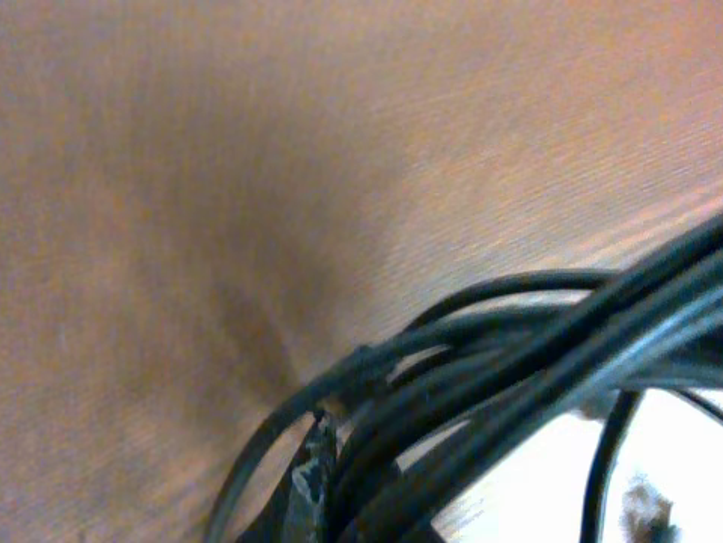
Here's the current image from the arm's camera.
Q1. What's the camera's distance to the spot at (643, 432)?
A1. 0.173 meters

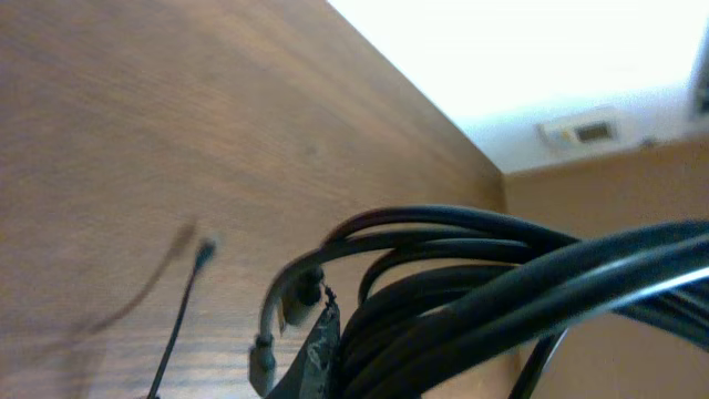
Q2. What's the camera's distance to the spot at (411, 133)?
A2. 0.552 meters

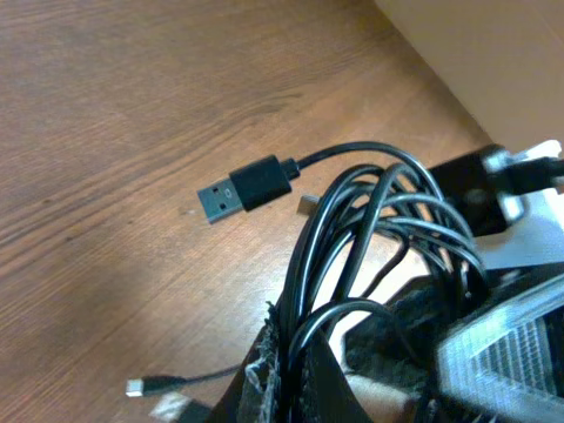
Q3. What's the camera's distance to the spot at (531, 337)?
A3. 0.126 meters

